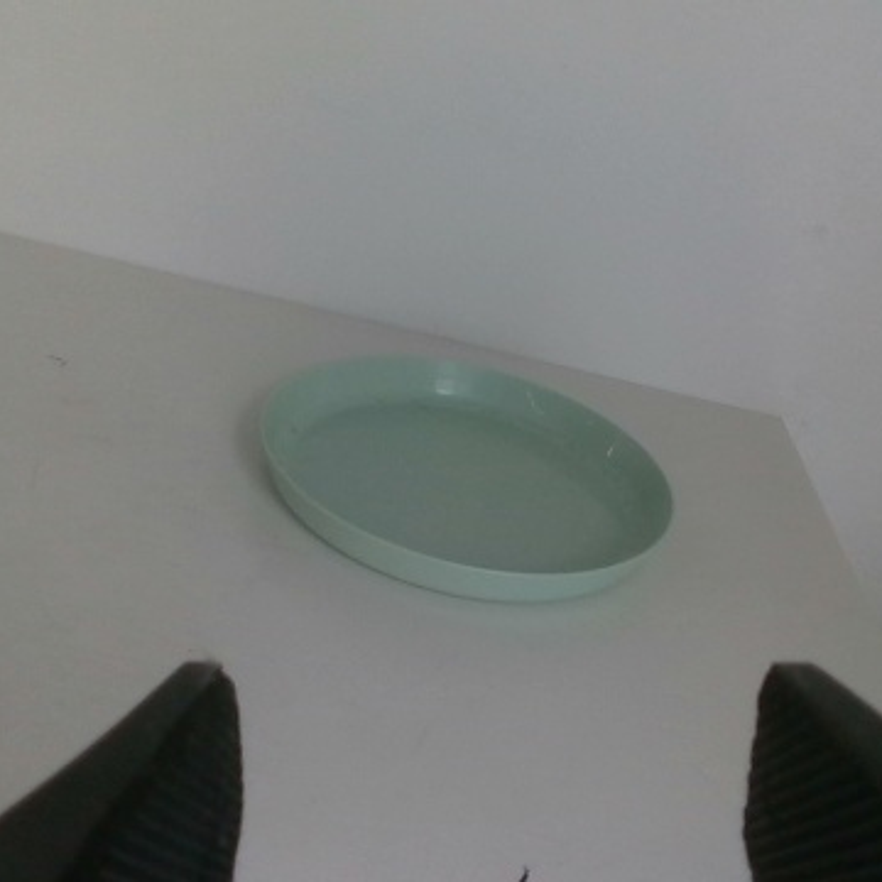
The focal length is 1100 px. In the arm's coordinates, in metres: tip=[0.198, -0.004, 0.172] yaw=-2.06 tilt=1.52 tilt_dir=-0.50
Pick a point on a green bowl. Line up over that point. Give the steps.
Green bowl: at (466, 474)
Going straight down, the gripper lands: below the image
Offset right in the image ≈ 0.026 m
Offset up in the image ≈ 0.371 m
Image right, in the arm's axes = (cos(yaw), sin(yaw)) = (cos(-2.06), sin(-2.06)) = (-0.470, -0.883)
Image up, in the arm's axes = (-sin(yaw), cos(yaw)) = (0.883, -0.470)
Move = offset right * image right + offset up * image up = 0.026 * (-0.470, -0.883) + 0.371 * (0.883, -0.470) = (0.315, -0.197) m
Goal = tip + move = (0.198, -0.004) + (0.315, -0.197) = (0.513, -0.201) m
Length of the move = sqrt(0.315^2 + (-0.197)^2) = 0.372 m
Lined up before the move (within 0.02 m)? 0.372 >= 0.02, so no
